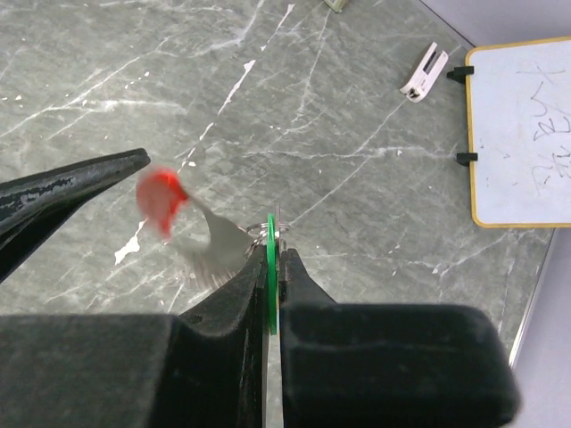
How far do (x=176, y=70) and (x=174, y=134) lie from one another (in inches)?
3.40

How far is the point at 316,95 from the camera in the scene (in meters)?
0.52

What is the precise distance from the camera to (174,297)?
42.6 centimetres

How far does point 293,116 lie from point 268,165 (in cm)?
8.4

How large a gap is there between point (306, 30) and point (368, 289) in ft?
1.30

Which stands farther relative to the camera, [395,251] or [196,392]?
[395,251]

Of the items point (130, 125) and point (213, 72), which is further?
point (213, 72)

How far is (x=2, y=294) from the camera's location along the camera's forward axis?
37.3 cm

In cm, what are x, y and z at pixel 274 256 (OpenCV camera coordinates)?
(-0.6, 1.6, 12.8)

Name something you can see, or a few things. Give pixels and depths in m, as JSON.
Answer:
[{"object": "tabletop", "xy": [357, 107], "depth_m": 0.537}, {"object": "green key", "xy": [270, 263], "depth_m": 0.121}]

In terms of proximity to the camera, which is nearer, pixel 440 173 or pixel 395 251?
pixel 395 251

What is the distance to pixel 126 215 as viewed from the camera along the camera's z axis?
0.42 m

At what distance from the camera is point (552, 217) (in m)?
0.53

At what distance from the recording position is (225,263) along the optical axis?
17.69 inches

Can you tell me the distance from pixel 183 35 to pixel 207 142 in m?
0.15

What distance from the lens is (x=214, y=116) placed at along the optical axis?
0.47m

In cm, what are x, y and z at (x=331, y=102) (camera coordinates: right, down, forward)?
(5.9, -16.2, 52.5)

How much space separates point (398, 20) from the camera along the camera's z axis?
58.3 centimetres
